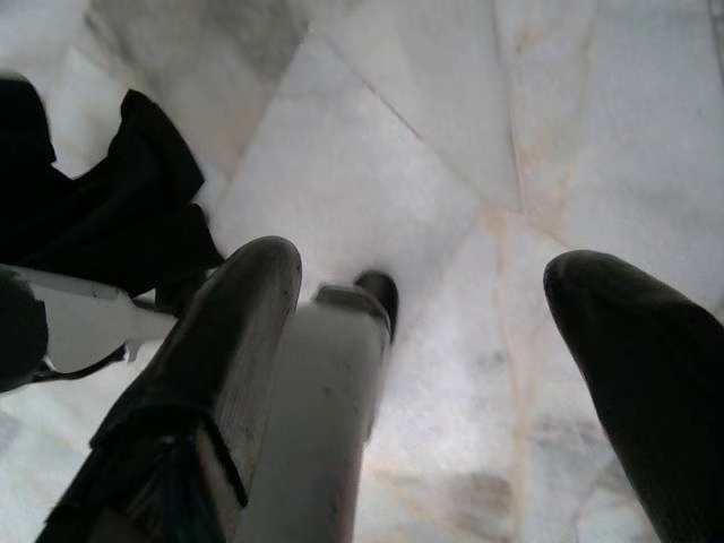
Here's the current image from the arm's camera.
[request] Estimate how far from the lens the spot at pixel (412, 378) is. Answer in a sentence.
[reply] The estimated depth of the spot at pixel (412, 378) from the camera is 62.0 cm.
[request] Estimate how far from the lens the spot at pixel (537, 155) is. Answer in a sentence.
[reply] The estimated depth of the spot at pixel (537, 155) from the camera is 57.4 cm.
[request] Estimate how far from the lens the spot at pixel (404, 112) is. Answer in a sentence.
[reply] The estimated depth of the spot at pixel (404, 112) from the camera is 59.1 cm.
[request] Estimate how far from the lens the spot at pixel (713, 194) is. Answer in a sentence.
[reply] The estimated depth of the spot at pixel (713, 194) from the camera is 55.1 cm.
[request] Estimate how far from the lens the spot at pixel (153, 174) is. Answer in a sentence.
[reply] The estimated depth of the spot at pixel (153, 174) from the camera is 62.6 cm.
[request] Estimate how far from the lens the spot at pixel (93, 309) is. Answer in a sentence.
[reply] The estimated depth of the spot at pixel (93, 309) from the camera is 43.8 cm.
